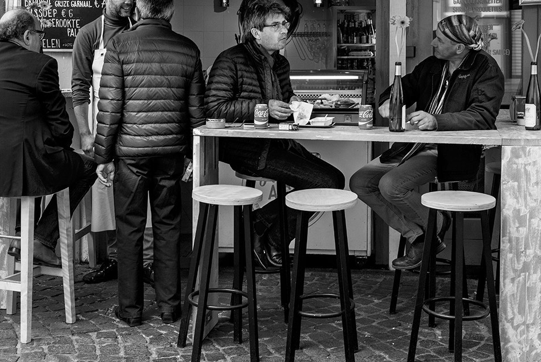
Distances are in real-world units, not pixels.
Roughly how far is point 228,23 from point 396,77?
3900 mm

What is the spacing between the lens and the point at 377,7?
19.0ft

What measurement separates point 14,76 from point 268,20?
1.38m

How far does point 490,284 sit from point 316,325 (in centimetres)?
112

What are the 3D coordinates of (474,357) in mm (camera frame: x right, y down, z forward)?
(988, 852, 4210)

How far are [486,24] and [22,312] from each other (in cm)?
350

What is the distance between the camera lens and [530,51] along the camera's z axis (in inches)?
205

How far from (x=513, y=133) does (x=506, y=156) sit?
0.18 meters

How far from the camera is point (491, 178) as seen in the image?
572 centimetres

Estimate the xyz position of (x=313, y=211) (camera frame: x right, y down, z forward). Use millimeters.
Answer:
(195, 135, 3910)

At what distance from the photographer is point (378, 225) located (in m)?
5.89

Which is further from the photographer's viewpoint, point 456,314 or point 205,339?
point 205,339

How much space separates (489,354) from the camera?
13.9 ft

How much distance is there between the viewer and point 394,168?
15.9 ft

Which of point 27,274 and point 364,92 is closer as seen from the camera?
point 27,274

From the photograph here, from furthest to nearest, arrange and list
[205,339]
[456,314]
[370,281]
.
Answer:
[370,281] → [205,339] → [456,314]

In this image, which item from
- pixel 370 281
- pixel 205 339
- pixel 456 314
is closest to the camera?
pixel 456 314

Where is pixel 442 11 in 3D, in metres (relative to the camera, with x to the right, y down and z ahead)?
(1.16, -1.15, 5.78)

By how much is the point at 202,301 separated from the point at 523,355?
60.6 inches

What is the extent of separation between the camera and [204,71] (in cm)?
514

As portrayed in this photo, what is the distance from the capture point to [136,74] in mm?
4564

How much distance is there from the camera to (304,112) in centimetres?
445

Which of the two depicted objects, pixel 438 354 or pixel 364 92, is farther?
pixel 364 92
